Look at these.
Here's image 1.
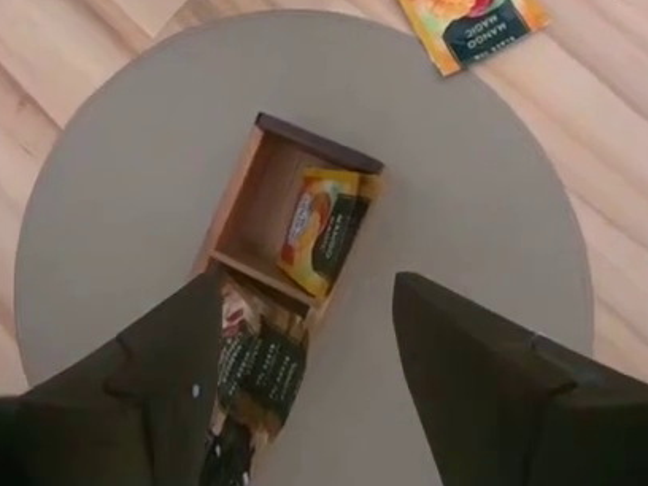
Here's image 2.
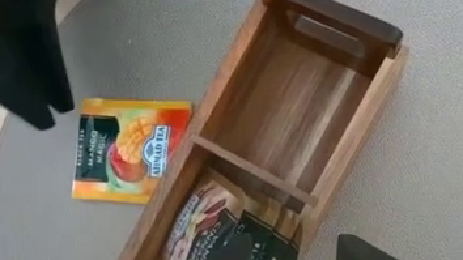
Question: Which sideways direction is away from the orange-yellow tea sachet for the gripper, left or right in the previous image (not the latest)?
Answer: Left

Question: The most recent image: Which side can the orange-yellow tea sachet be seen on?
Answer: Left

